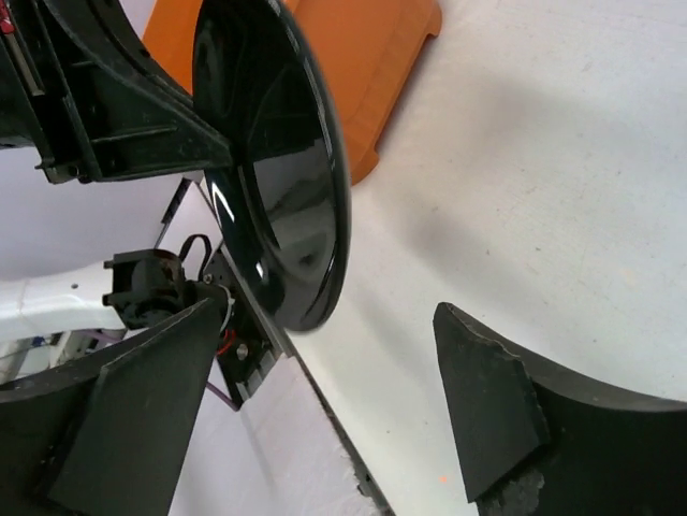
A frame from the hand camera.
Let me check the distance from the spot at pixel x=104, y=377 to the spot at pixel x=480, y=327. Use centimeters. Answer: 9.1 centimeters
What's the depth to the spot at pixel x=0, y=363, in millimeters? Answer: 1063 millimeters
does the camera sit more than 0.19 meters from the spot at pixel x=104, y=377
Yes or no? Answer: no
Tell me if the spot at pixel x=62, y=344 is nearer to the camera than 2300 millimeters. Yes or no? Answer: yes
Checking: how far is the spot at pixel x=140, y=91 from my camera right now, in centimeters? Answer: 21.9 centimeters
